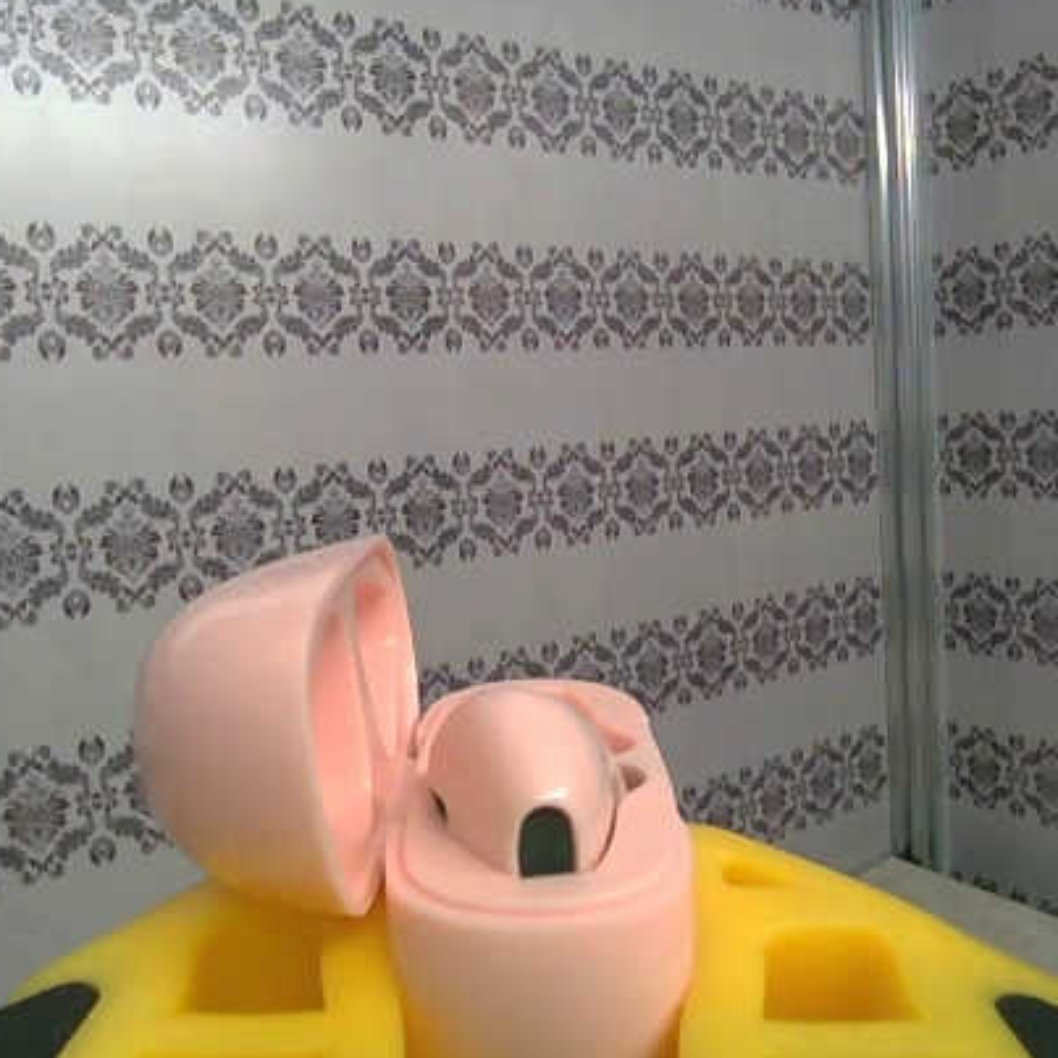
1. What gripper opening do I need for the seated earbud?
14 millimetres
2. From this vantage point, how far off is the lid at (x=276, y=715)?
A: 63 millimetres
B: 135 millimetres
A: 63 millimetres
3. I want to know how far the seated earbud is from the camera.
A: 45 millimetres
B: 67 millimetres
B: 67 millimetres
